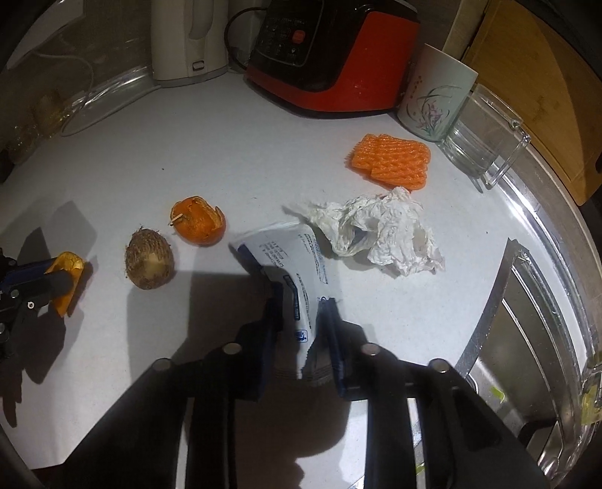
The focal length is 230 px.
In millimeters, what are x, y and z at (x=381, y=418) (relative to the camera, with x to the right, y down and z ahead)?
(21, 45, 47)

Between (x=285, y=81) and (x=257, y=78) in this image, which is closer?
(x=285, y=81)

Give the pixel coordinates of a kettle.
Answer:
[190,38]

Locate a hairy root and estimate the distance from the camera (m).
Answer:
(149, 265), 0.110 m

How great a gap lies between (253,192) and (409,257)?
0.414 ft

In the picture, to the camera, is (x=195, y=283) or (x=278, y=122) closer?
(x=195, y=283)

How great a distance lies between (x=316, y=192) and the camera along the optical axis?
0.613 feet

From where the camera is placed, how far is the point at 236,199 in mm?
172

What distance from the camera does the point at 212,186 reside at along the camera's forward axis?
0.575 feet

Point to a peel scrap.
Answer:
[76,266]

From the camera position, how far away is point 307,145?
0.720 ft

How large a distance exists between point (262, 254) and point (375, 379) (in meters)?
0.084

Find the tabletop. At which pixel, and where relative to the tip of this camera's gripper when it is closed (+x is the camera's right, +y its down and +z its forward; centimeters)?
[188,158], offset (-10.7, -12.1, 6.0)

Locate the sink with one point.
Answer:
[527, 339]

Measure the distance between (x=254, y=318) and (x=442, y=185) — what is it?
0.244m

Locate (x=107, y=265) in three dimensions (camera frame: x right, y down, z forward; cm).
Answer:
(-14.3, 1.3, 12.7)

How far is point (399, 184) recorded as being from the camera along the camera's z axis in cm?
19.0

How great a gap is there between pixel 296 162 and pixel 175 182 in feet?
0.362

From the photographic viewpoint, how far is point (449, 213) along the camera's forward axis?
20.4 cm

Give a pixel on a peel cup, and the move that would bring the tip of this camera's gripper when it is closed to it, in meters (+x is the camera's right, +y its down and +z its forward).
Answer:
[198, 222], offset (-0.063, -0.052, 0.002)

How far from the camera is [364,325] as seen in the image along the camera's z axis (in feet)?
0.449

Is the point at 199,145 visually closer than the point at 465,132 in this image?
Yes

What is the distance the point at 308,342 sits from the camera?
116mm
